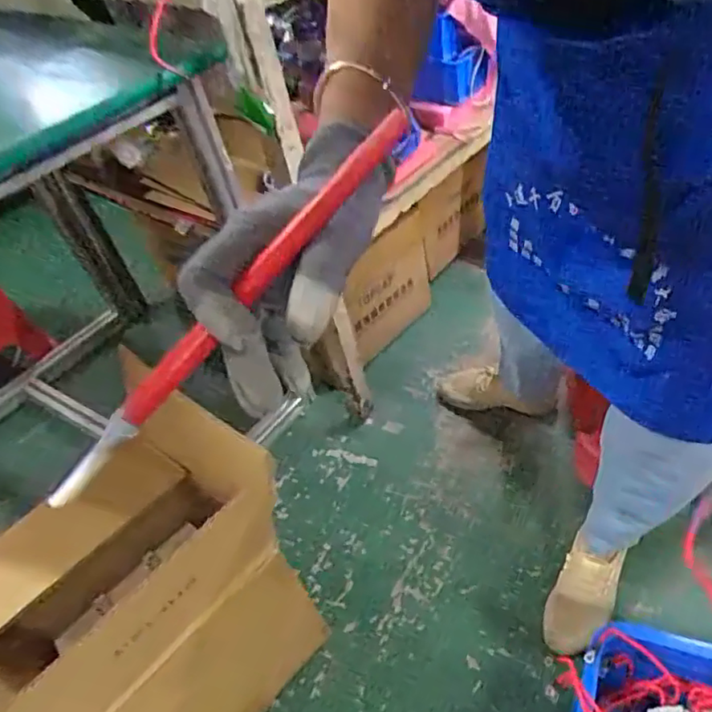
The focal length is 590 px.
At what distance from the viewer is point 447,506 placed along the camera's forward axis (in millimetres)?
1059

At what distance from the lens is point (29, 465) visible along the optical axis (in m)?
1.372

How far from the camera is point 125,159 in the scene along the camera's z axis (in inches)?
50.66

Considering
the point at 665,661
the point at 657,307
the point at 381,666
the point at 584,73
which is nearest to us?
the point at 584,73

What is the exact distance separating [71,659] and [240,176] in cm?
78.2

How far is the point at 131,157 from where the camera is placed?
130.1cm

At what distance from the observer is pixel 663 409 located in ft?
1.892

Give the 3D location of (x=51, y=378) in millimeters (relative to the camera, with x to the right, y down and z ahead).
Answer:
(-660, 58, 1443)

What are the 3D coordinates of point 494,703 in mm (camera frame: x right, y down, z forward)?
(206, 513, 816)

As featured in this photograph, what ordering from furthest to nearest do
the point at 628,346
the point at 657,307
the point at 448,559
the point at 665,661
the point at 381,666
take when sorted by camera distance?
1. the point at 448,559
2. the point at 381,666
3. the point at 665,661
4. the point at 628,346
5. the point at 657,307

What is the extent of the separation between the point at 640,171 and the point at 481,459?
0.748m

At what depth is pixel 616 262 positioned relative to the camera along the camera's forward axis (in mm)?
539

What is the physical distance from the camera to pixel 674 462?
0.606 meters

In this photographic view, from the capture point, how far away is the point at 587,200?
52.4 cm

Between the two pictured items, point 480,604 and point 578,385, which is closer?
point 480,604

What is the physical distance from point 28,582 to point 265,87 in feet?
2.467

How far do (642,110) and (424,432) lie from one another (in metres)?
0.884

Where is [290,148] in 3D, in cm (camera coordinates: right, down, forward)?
(-7.9, -27.9, 85.5)

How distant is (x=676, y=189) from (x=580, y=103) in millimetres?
100

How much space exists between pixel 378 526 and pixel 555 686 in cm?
44.4

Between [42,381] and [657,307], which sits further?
[42,381]

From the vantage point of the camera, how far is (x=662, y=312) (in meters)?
0.512

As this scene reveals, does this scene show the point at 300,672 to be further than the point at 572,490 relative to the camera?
No
